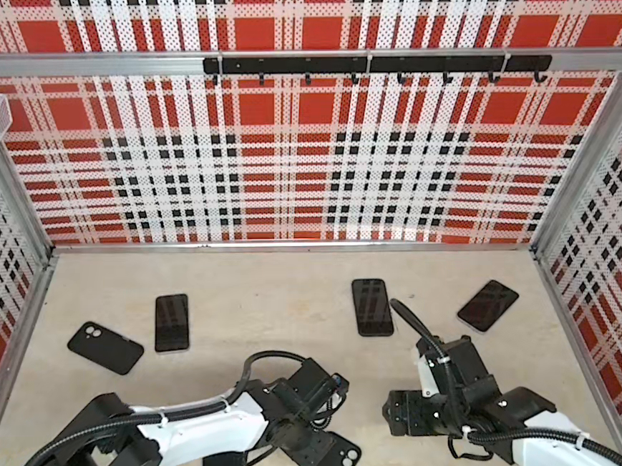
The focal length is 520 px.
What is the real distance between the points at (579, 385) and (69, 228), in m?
1.134
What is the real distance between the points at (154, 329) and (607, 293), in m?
0.913
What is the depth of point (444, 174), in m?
1.144
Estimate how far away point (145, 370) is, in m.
1.037
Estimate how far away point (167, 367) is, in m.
1.024
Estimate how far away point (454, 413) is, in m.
0.685
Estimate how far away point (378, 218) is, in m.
1.250
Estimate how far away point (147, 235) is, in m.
1.270
